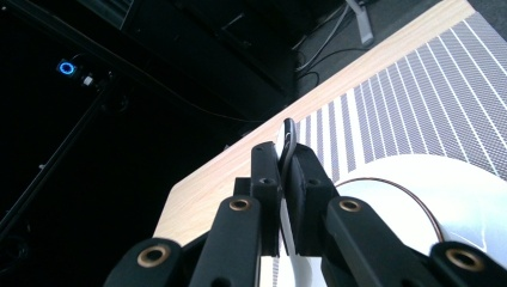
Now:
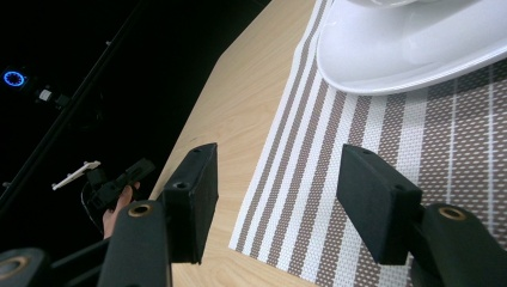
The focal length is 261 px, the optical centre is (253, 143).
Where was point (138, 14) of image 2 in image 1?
[78, 132]
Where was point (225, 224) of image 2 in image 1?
out of view
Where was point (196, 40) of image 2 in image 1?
[141, 147]
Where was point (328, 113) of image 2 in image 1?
out of view
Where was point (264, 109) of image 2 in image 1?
out of view
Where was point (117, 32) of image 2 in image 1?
[54, 153]
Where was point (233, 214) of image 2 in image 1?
out of view
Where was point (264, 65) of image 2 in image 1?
hidden
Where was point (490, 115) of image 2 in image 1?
out of view
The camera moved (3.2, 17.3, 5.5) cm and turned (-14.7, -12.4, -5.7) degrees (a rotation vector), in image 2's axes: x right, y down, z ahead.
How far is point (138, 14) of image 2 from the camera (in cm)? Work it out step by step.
Match in image 1: (78, 132)
Lens distortion: small
Corrected for the turn = (78, 132) rotated by (14.7, 12.4, 5.7) degrees = (149, 54)
Shift in y = 54 - 14 = 40 px
Pixels from centre = 54 - 143 = -89 px
Depth = (focal length * move down - pixels from centre * move ahead) / shift = (261 * 17.3 - (-89) * 5.5) / 40 = (4515.3 - (-489.5)) / 40 = 5004.8 / 40 = 125.1 cm
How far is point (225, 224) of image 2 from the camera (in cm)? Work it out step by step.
Match in image 1: out of view, so can't triangulate
Depth ~ 24.6 cm
